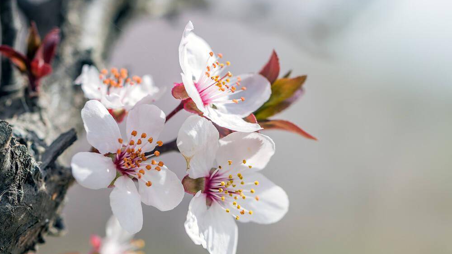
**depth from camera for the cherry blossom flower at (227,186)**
3.7in

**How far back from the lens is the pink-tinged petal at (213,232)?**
3.6in

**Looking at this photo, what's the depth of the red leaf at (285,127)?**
3.9in

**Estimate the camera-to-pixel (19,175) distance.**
3.3in

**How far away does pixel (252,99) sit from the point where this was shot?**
3.8in

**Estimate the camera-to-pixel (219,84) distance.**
3.9in

